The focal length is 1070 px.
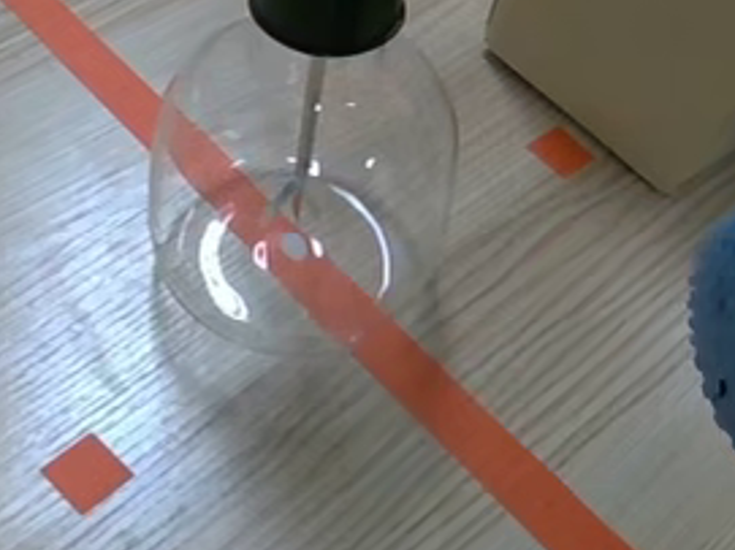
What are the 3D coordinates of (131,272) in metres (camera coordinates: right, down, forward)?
(-0.080, -0.001, 0.354)

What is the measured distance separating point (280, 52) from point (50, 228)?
127 mm

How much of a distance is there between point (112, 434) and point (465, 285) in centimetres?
13.1

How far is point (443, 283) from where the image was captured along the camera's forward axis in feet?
1.228

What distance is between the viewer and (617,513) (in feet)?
1.103

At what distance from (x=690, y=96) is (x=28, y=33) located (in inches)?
9.71

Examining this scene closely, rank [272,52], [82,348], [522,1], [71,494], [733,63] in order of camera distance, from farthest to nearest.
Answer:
[522,1], [733,63], [82,348], [71,494], [272,52]

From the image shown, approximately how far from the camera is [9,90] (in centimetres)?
38.9

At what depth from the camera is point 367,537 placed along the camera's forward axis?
31.7 centimetres

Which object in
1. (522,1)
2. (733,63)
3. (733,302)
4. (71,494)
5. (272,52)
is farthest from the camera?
(522,1)

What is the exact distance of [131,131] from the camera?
0.388 metres

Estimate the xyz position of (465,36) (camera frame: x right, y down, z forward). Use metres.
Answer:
(0.039, -0.099, 0.447)

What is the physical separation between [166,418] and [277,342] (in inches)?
1.64

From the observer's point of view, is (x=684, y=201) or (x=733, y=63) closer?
(x=733, y=63)

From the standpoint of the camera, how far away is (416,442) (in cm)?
33.7

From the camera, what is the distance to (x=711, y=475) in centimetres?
34.9

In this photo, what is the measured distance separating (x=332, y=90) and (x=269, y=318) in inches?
3.10

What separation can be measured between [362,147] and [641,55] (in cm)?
14.0

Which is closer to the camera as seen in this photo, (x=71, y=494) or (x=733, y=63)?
(x=71, y=494)

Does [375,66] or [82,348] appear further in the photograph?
[82,348]

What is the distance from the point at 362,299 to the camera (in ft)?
1.079

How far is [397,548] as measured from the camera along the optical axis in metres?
0.318

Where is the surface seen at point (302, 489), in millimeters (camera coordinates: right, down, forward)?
(-20, 64, 322)
